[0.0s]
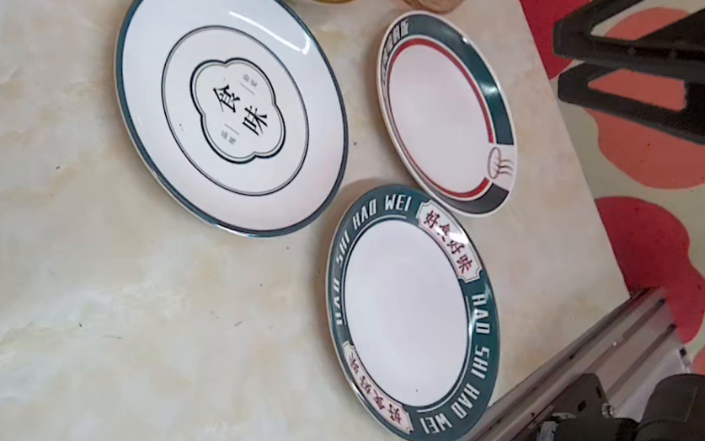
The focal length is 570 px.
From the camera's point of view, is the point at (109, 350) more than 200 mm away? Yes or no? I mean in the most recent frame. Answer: Yes.
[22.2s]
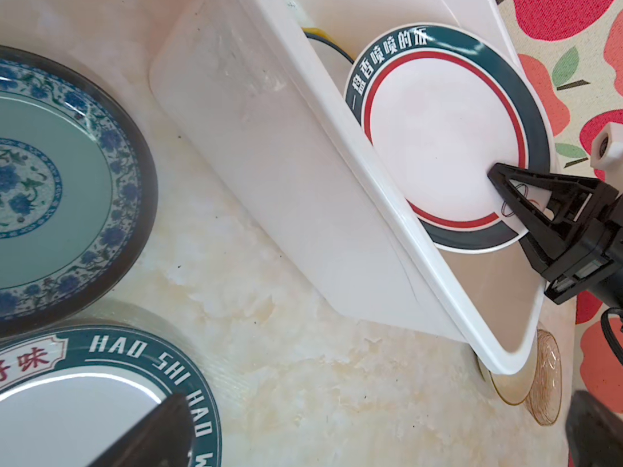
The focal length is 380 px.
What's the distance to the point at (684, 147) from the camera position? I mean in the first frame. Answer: 712 mm.
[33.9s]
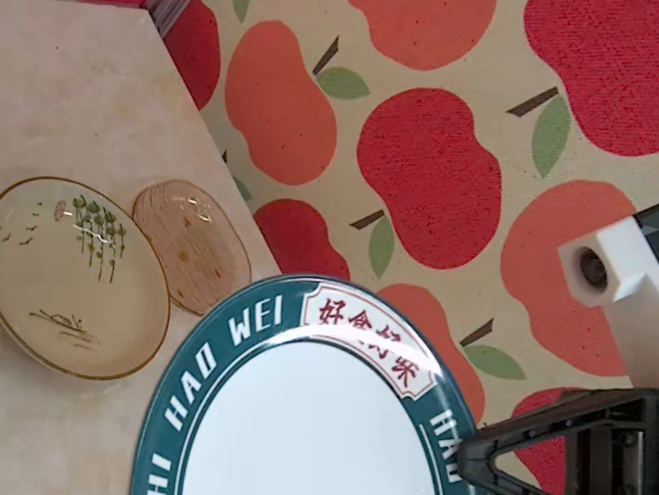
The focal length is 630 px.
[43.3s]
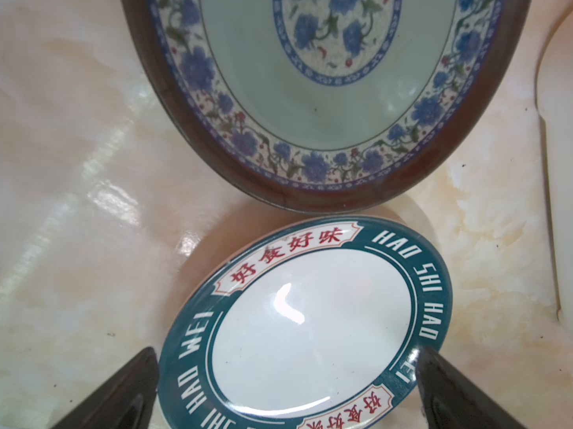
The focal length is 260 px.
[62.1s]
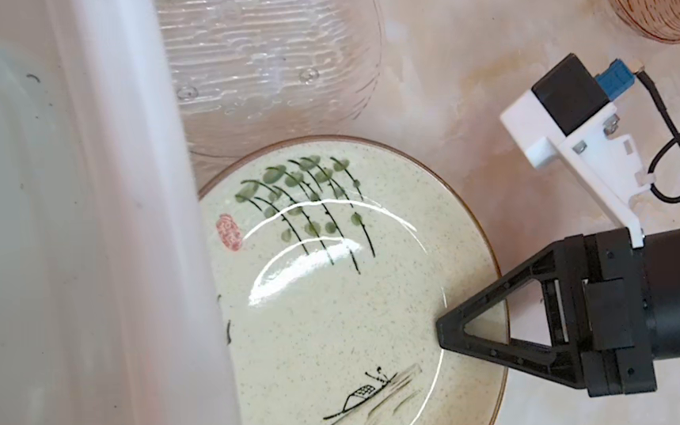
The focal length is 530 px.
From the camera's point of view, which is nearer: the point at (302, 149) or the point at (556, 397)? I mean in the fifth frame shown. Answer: The point at (302, 149).
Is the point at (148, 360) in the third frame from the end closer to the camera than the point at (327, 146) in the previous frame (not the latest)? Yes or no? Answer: No.
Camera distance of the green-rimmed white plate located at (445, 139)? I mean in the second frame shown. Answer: 299 mm.
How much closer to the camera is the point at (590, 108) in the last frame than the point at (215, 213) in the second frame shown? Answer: 88 mm.
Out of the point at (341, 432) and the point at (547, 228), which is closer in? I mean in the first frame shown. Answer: The point at (341, 432).
